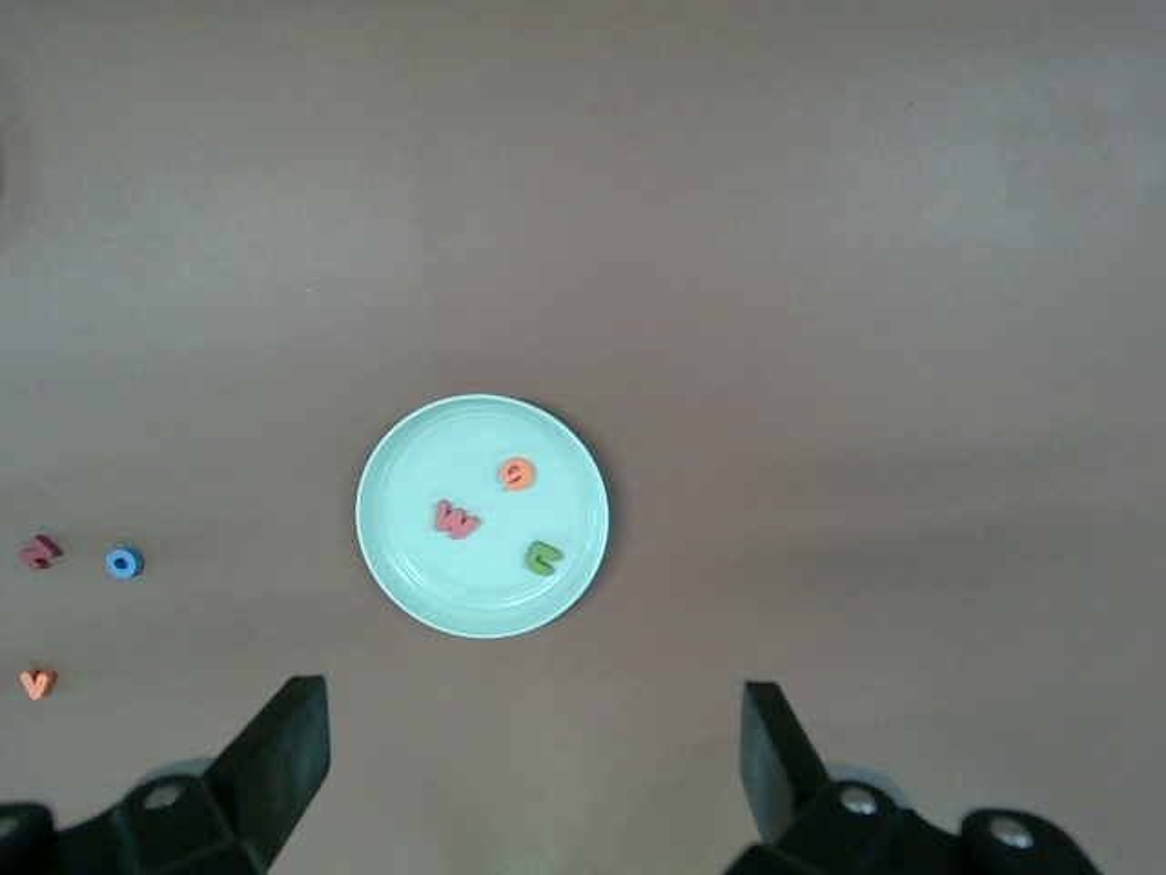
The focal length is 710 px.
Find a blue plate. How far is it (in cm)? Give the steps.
Location: (487, 578)
Endpoints: (356, 516), (607, 516)
Apparent span = 607 − 356 = 251 px
Real span ≈ 19.9 cm
Distance = focal length × real span ÷ apparent span = 710 × 19.9 ÷ 251 = 56.3 cm
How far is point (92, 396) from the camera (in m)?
0.567
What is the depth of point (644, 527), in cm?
58.0
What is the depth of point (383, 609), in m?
0.596
